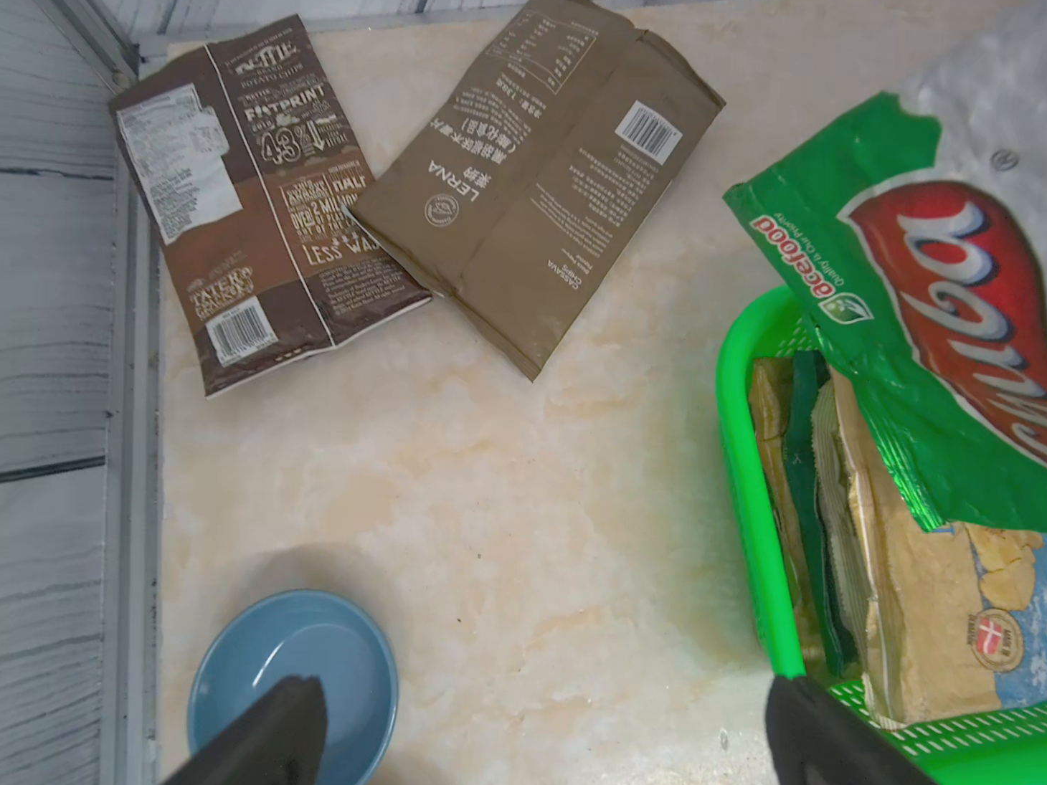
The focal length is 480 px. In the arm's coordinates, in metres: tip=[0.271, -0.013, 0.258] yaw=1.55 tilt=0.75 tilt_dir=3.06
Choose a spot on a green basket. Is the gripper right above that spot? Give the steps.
Green basket: at (999, 754)
Where the gripper would land: (510, 597)
Error right in the picture ≈ 0.248 m
Error up in the picture ≈ -0.068 m
Picture right, in the arm's axes = (cos(yaw), sin(yaw)) = (cos(1.55), sin(1.55)) = (0.021, 1.000)
Picture up, in the arm's axes = (-sin(yaw), cos(yaw)) = (-1.000, 0.021)
Move = error right * picture right + error up * picture up = 0.248 * (0.021, 1.000) + (-0.068) * (-1.000, 0.021) = (0.073, 0.247) m
Goal = tip + move = (0.271, -0.013) + (0.073, 0.247) = (0.344, 0.234) m
Distance to move = sqrt(0.073^2 + 0.247^2) = 0.258 m
Lined up (within 0.02 m)? 0.258 >= 0.02, so no
